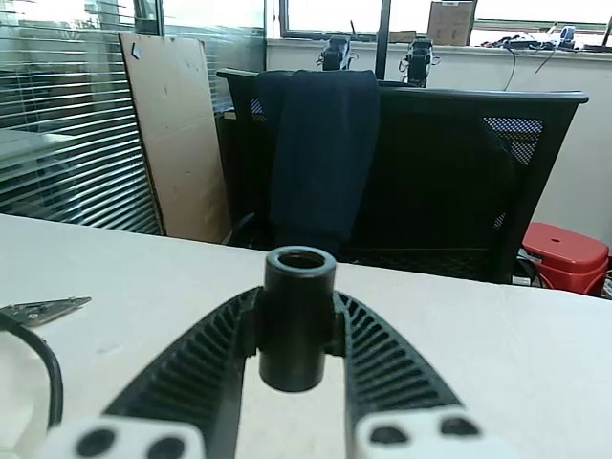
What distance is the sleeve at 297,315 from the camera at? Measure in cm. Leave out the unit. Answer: 12.1
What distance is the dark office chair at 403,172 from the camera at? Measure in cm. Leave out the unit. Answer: 71.2
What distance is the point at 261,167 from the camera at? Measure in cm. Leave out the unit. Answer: 76.8
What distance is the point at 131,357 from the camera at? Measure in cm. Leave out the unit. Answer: 32.1
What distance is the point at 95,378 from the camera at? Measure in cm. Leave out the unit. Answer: 30.1
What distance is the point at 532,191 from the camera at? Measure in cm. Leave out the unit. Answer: 72.1
